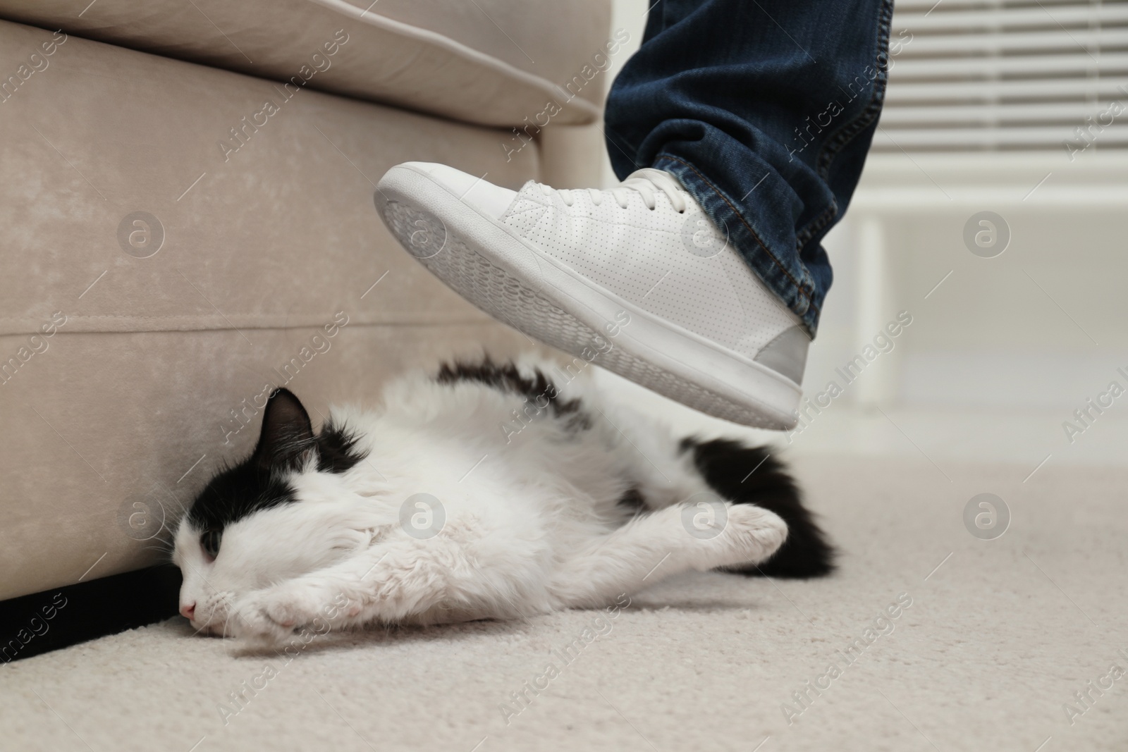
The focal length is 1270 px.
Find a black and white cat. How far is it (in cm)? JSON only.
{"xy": [475, 507], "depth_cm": 74.2}
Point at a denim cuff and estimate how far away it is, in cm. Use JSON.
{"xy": [753, 235], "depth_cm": 78.5}
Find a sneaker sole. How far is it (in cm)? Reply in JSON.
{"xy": [574, 309], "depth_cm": 75.6}
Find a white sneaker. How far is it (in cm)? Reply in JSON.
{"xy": [612, 281], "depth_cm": 77.0}
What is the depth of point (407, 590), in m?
0.704
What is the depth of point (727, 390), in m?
0.790
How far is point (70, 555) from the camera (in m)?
0.698
